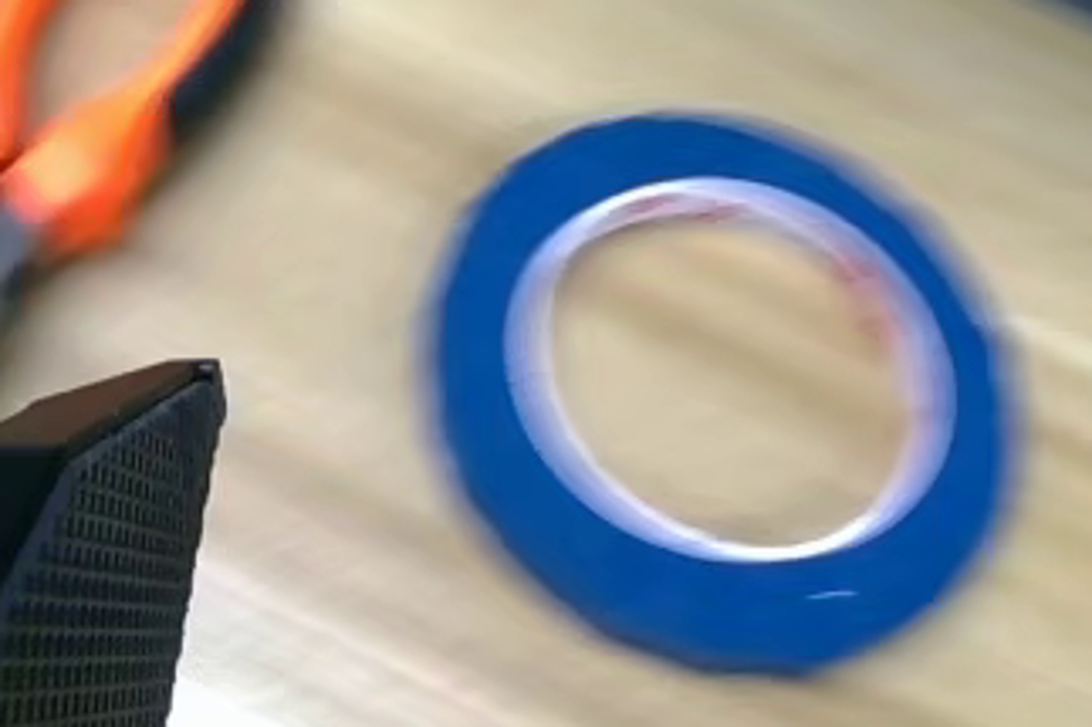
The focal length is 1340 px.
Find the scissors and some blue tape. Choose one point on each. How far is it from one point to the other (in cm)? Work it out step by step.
Scissors: at (8, 201), depth ≈ 23.4 cm
Blue tape: at (671, 590), depth ≈ 23.4 cm
Difference in the image plane ≈ 13.5 cm
Depth difference = 23.4 - 23.4 = 0.0 cm
Straight-line distance = sqrt(difference in the image plane^2 + depth difference^2) = sqrt(13.5^2 + 0.0^2) = 13.5 cm
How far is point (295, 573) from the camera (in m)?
0.223
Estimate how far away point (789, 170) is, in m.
0.286
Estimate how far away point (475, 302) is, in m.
0.255
